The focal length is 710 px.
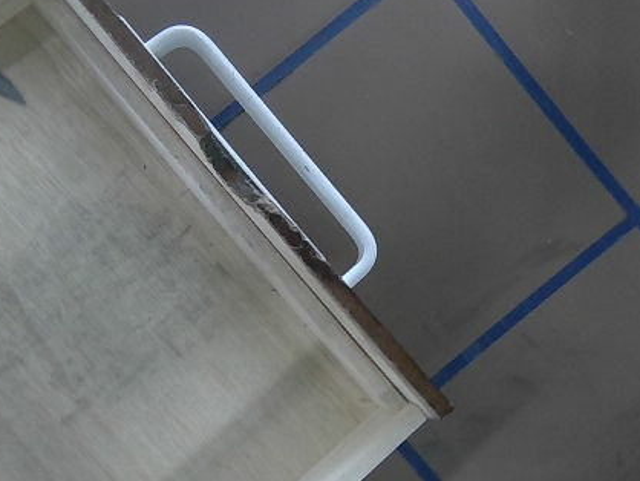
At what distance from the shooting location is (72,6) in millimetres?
352

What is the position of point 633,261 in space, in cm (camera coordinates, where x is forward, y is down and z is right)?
(51.6, 1.5, 22.6)

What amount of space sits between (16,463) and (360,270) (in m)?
0.215

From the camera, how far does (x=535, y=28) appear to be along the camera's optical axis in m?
0.519

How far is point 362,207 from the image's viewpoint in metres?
0.510

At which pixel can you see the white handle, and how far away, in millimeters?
(297, 155), 381 millimeters

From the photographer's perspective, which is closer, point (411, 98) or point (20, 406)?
point (20, 406)

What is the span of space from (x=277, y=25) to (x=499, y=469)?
357mm

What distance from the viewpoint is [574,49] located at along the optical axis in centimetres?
51.9

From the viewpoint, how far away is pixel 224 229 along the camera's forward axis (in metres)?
0.400

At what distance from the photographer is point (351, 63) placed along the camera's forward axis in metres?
0.513

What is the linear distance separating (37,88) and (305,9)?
203 millimetres

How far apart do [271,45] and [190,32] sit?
139 millimetres

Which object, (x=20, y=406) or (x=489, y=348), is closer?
(x=20, y=406)

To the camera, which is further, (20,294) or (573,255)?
(573,255)

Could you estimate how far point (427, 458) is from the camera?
19.91 inches

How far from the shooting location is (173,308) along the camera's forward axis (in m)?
0.395

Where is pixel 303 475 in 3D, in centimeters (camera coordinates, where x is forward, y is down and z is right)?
(39.2, 13.3, -0.9)
